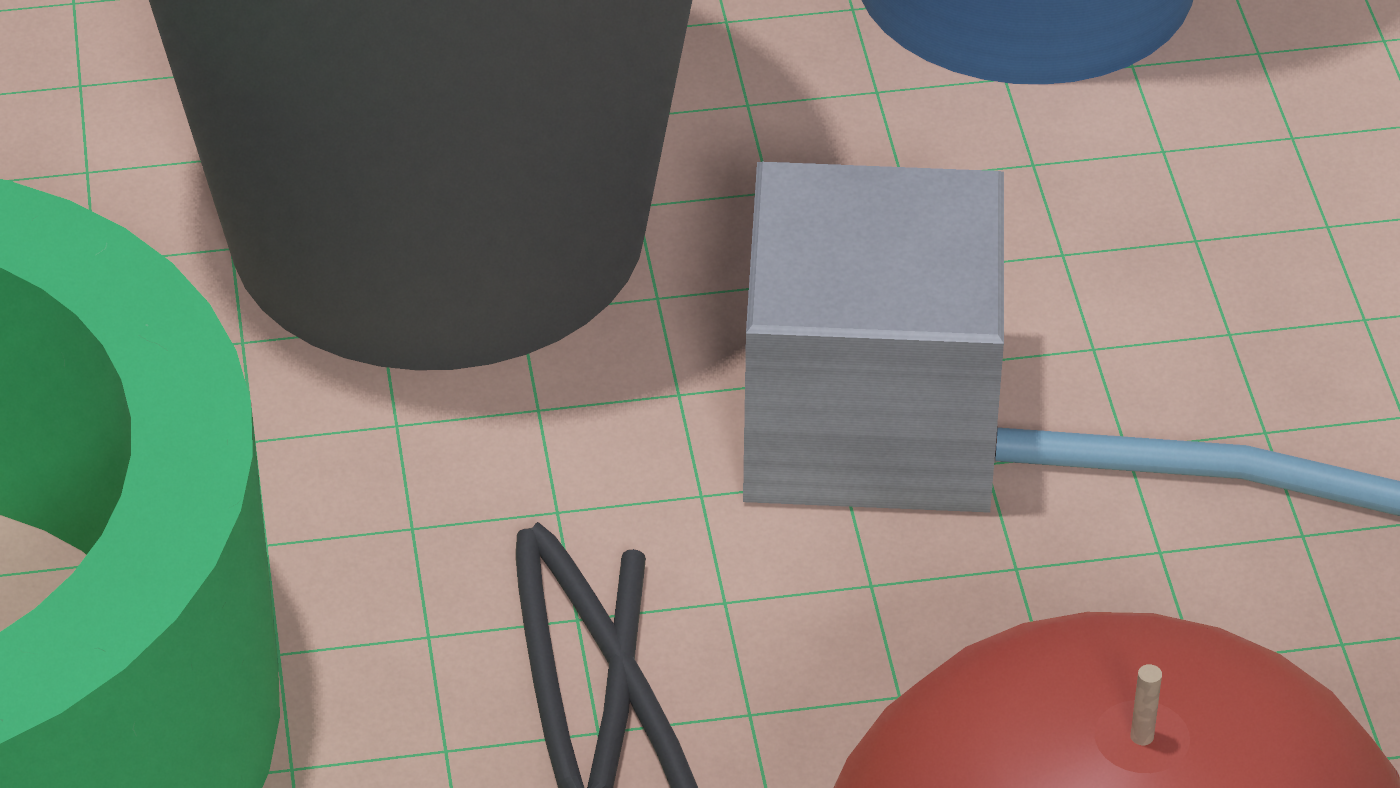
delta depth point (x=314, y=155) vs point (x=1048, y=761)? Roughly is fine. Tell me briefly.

Around 10 cm deeper.

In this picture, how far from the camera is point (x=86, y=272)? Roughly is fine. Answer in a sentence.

I'd say 51 cm.

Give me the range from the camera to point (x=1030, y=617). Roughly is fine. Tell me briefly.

53 cm.

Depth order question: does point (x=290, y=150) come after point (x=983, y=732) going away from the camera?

Yes

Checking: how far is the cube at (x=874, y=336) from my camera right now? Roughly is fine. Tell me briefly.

Depth: 52 cm.

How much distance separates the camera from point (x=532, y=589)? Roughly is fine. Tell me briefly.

53 cm or so.

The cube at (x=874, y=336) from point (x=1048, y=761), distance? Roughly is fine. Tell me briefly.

~10 cm

